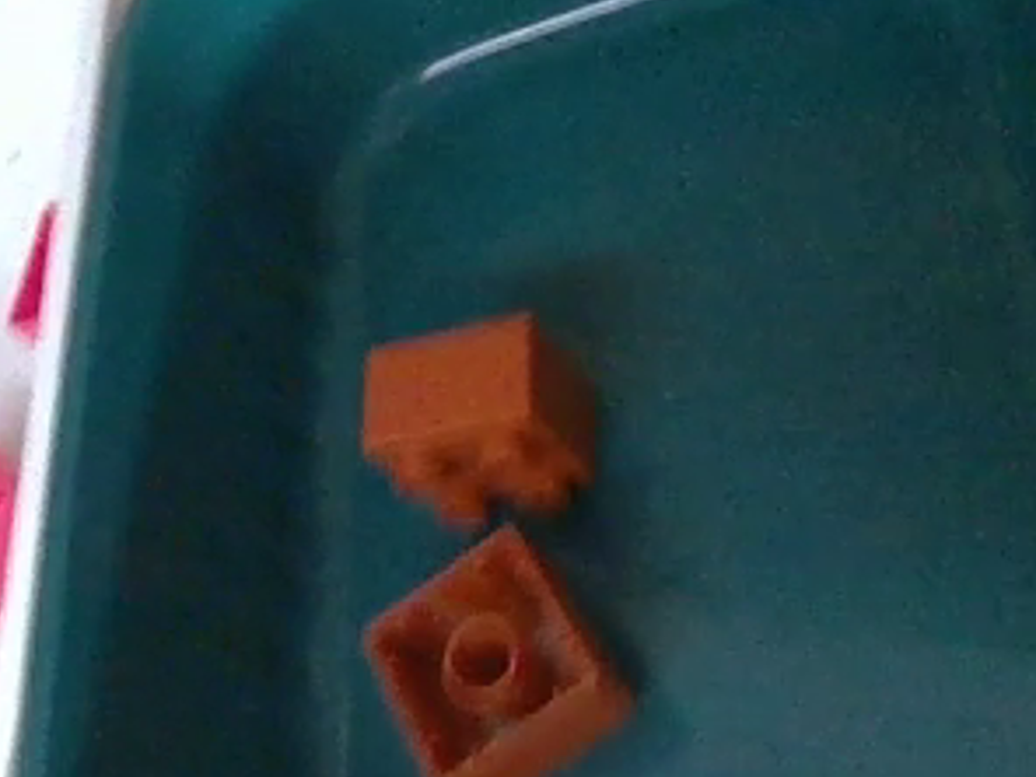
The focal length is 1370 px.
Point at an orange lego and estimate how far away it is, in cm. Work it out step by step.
Location: (477, 411)
Edge pixels: (364, 451), (589, 399)
Size in pixels = √((589 - 364)² + (451 - 399)²) = 231 px
Actual size ≈ 4.2 cm
Depth = focal length · actual size / size in pixels = 1370 · 4.2 / 231 = 24.9 cm
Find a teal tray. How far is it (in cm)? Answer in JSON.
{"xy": [687, 26], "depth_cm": 27.7}
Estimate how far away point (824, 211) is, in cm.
24.9
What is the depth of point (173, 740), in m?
0.22
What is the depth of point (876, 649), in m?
0.21
